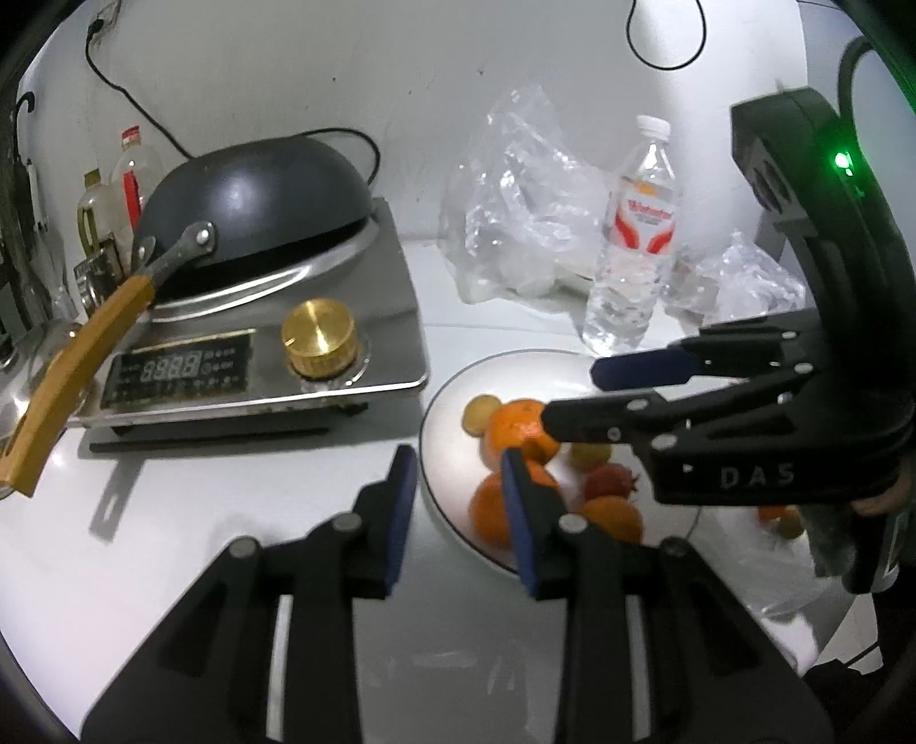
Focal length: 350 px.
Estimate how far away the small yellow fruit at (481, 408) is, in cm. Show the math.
True size ≈ 2.8 cm
Edges: (467, 432), (490, 395)
Apparent size = √((490 − 467)² + (432 − 395)²) = 44 px
Depth = focal length × true size / apparent size = 350 × 2.8 / 44 = 22.3 cm
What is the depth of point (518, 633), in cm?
13.3
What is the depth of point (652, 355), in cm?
15.0
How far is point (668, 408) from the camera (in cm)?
9.3
